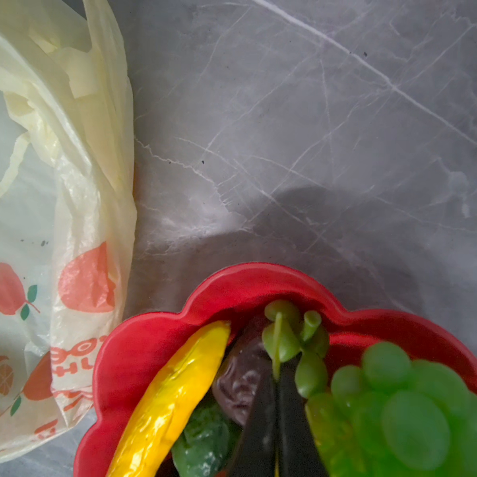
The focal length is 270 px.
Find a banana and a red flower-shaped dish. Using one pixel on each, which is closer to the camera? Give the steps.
Banana: at (181, 392), depth ≈ 14.2 cm
Red flower-shaped dish: at (144, 351), depth ≈ 16.7 cm
Compare the depths: 14.2 < 16.7
Closer: banana
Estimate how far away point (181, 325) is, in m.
0.154
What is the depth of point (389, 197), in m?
0.164
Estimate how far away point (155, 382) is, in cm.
15.1
